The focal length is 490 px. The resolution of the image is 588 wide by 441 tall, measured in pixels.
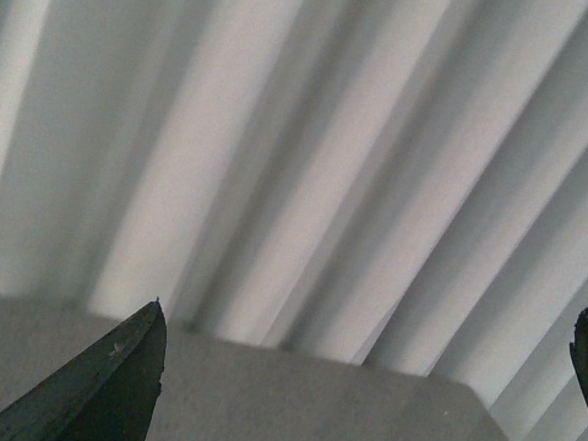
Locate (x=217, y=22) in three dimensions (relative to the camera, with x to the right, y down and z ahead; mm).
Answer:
(-72, -186, 457)

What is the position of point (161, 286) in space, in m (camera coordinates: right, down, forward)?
(-0.155, 0.077, 0.583)

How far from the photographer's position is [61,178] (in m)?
0.494

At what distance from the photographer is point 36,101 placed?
1.445 feet

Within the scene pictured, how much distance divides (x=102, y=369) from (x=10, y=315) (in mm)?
504

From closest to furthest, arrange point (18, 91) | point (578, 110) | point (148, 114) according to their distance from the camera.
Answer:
point (18, 91) < point (148, 114) < point (578, 110)

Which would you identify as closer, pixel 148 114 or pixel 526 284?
pixel 148 114

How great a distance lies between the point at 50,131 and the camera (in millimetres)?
462

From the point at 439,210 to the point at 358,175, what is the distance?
13.3 centimetres

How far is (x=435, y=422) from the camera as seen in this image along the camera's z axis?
2.352 feet

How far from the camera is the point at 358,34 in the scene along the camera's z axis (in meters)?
0.507

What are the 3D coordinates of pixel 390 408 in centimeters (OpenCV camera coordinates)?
(13.7, 26.7, 69.0)

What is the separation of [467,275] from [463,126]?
0.228m

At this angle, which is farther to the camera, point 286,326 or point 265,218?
point 286,326

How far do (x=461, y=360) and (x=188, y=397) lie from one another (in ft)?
1.494

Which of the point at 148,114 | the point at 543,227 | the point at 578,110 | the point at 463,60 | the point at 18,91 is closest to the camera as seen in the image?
the point at 18,91

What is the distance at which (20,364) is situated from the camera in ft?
1.521

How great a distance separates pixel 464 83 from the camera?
1.830 feet

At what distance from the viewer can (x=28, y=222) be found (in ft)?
1.658

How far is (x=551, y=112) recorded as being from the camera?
0.591 meters

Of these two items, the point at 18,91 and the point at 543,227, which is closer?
the point at 18,91

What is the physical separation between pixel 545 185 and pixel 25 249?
63.7cm

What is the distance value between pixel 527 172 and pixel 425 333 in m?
0.282
